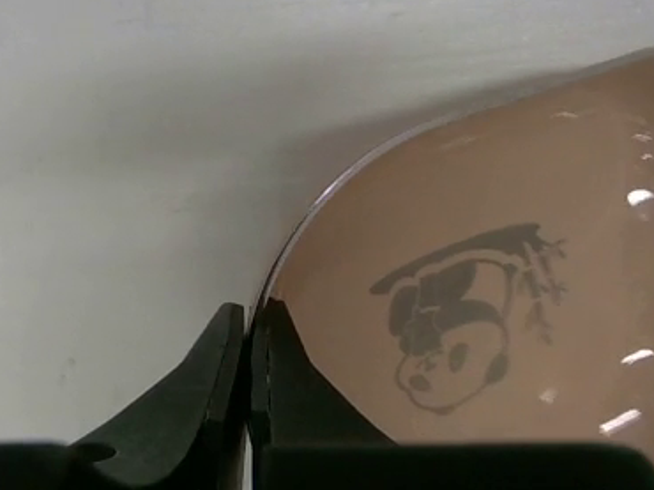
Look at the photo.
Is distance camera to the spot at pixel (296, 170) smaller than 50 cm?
Yes
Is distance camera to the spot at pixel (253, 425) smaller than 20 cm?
Yes
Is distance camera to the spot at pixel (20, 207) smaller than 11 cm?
No
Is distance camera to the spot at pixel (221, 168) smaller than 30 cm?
Yes
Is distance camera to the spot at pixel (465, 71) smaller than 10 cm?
No
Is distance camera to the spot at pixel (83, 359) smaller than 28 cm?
Yes
